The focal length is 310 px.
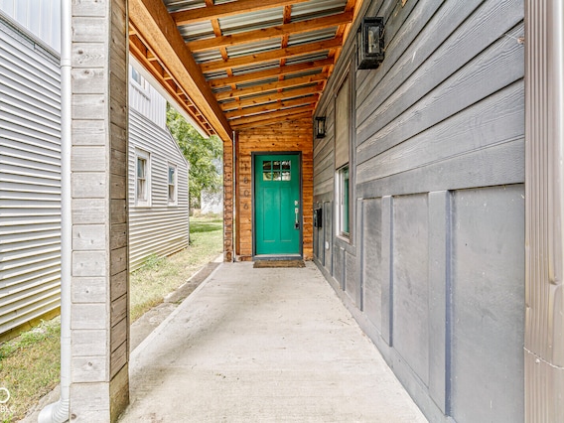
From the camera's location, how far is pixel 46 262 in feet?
11.5

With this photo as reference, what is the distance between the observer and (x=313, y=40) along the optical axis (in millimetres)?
3290

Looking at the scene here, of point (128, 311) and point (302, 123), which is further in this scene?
point (302, 123)

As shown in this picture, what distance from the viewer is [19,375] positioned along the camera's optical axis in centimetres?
205

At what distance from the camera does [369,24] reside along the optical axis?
210cm

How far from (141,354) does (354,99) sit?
2.61 m

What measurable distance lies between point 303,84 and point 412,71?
298cm

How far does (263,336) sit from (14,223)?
8.78ft

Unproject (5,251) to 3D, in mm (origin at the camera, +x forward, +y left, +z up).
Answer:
(2885, 2603, -379)

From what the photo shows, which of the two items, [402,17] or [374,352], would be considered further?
[374,352]

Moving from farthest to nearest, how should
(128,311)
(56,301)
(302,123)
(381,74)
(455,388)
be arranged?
(302,123), (56,301), (381,74), (128,311), (455,388)

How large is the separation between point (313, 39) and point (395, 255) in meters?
2.51

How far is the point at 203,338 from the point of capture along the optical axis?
2350 mm

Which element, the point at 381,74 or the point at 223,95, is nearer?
the point at 381,74

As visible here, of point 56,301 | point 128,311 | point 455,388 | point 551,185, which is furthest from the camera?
point 56,301

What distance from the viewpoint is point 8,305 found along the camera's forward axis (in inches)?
114

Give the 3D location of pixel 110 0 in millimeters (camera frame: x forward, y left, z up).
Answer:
(1458, 808, 995)

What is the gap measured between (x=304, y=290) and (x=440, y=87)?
276 cm

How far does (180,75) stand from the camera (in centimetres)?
299

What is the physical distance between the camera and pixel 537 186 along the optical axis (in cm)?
83

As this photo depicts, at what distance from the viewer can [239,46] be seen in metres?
3.10

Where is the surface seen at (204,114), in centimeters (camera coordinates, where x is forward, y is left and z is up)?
(430, 108, 134)

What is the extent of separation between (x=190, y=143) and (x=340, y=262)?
1355 cm
